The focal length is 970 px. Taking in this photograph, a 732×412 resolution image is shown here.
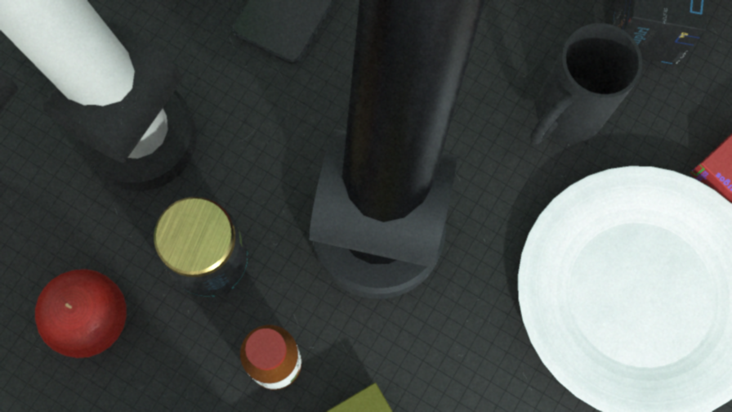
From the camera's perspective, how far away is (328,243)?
73.7 cm

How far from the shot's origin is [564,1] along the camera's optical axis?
932mm

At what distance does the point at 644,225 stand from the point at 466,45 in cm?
40.5

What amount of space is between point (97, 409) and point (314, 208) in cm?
28.1

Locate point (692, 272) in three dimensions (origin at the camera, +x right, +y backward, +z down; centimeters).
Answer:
(29.0, -86.3, 5.9)

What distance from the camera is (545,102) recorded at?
0.87m

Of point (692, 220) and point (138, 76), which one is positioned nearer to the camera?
point (138, 76)

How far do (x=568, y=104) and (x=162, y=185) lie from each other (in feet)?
1.19

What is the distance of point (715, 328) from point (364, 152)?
40.0cm

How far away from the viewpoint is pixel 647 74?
915mm

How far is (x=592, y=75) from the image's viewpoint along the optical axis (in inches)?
35.10

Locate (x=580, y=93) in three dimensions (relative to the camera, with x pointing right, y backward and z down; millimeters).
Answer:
(175, -793, -92)

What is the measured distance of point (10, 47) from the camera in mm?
906

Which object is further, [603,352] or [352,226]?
[603,352]

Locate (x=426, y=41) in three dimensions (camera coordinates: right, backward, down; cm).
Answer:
(3.2, -51.2, -8.7)

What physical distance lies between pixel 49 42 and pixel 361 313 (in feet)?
1.16

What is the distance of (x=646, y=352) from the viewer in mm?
843

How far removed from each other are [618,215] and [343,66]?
11.27 inches

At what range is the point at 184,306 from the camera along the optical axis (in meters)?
0.85

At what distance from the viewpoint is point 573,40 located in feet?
2.66

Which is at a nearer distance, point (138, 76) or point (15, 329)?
point (138, 76)
